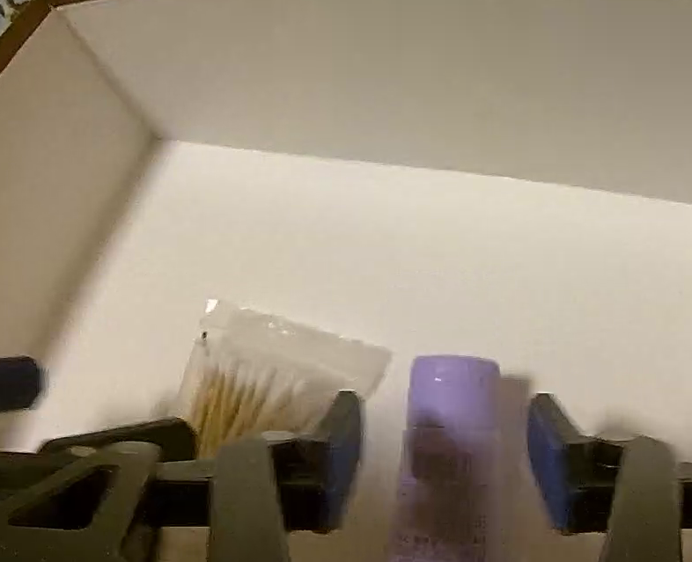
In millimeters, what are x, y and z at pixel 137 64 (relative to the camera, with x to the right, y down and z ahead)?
(-104, -103, 299)

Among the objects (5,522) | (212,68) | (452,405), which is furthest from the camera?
(212,68)

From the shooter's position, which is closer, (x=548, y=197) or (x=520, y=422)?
(x=520, y=422)

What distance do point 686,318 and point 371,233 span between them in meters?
0.133

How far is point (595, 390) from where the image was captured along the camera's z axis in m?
0.214

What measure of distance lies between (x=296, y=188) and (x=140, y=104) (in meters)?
0.104

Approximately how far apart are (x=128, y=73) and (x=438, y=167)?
163 mm

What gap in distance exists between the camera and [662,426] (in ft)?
0.654

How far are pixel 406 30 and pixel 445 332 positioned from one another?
0.366ft

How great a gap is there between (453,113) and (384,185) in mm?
57

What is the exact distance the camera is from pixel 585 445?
0.099 m

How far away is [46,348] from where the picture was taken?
314 mm

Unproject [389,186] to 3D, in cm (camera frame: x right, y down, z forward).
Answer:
(1.9, -4.2, 28.9)

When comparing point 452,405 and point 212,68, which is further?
point 212,68

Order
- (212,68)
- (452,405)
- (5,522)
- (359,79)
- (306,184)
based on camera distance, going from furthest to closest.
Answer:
(306,184) → (212,68) → (359,79) → (452,405) → (5,522)

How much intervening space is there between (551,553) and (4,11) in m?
0.393

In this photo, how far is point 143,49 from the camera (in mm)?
286

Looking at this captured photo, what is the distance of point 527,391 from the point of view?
22.4cm

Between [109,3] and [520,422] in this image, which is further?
[109,3]

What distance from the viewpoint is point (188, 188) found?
1.094 ft

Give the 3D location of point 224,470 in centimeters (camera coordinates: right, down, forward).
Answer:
(-1.8, 2.7, 9.0)

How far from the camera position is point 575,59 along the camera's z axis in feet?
0.634

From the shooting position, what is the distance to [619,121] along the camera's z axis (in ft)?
0.684
